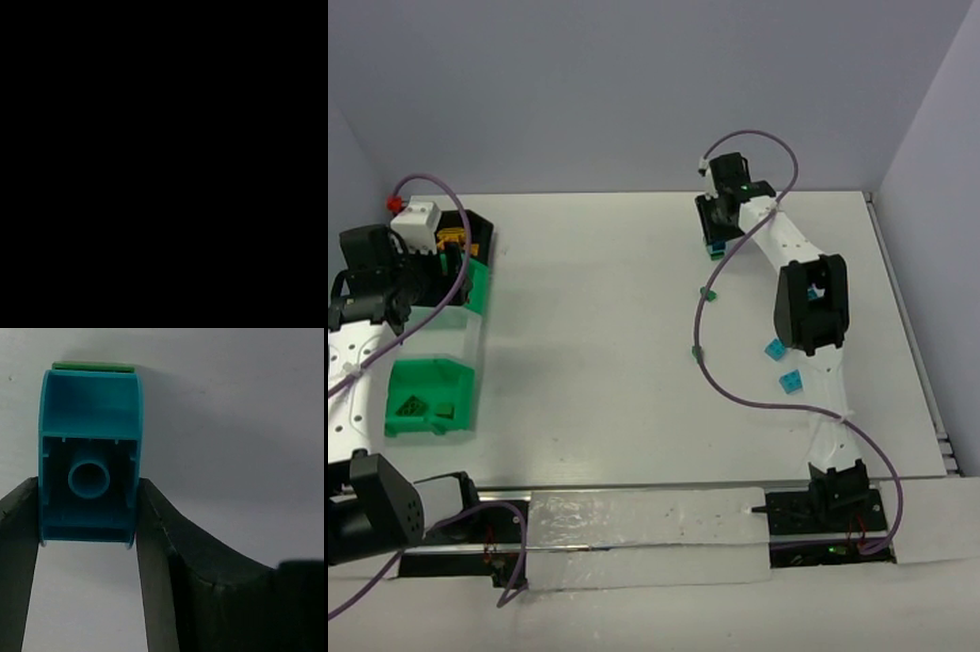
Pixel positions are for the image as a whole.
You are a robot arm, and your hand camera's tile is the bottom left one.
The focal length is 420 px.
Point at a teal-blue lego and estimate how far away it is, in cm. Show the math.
Position in the image: (91, 443)
Edges: (39, 451), (140, 457)
Apparent span = sqrt((140 - 39)^2 + (457 - 451)^2) = 101 px
Real span: about 3.1 cm
Distance from the camera = focal length * real span / apparent span = 420 * 3.1 / 101 = 12.9 cm
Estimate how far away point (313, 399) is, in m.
0.178
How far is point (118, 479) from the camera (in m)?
0.143
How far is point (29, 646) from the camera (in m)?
0.210
